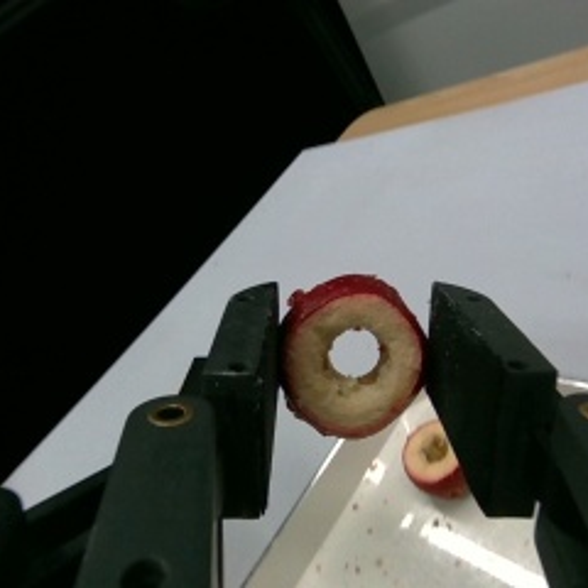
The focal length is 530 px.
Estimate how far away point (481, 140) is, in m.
0.386
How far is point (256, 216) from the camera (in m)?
0.564
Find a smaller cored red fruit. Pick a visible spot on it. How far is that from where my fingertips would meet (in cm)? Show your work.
Where the fingertips would meet: at (352, 324), depth: about 11.2 cm
Smaller cored red fruit: at (432, 466), depth: about 19.3 cm
Forward = object depth - fingertip depth = 19.3 - 11.2 = 8.1 cm
Right of the fingertips: about 3.5 cm
Down from the fingertips: about 5.6 cm
Total distance = sqrt(forward^2 + right^2 + down^2) = sqrt(8.1^2 + 3.5^2 + 5.6^2) = 10.5 cm
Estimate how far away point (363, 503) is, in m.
0.222
